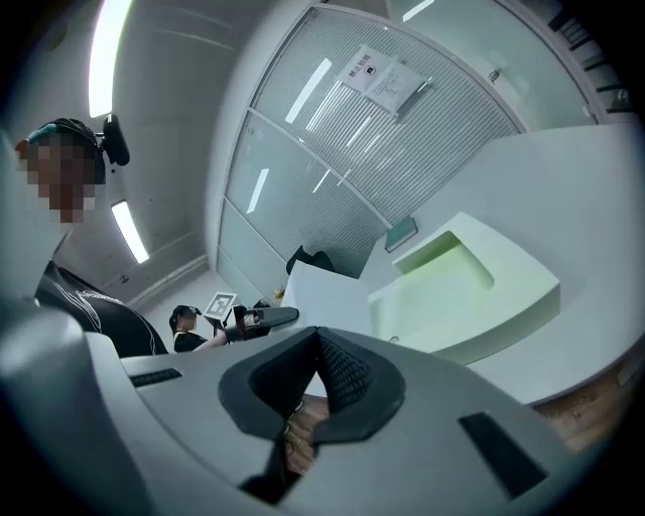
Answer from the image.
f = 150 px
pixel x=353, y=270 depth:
1.37 m.
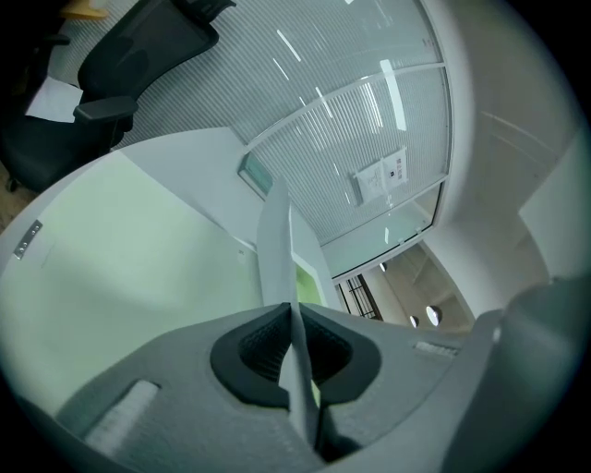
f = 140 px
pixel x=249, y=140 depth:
0.68 m.
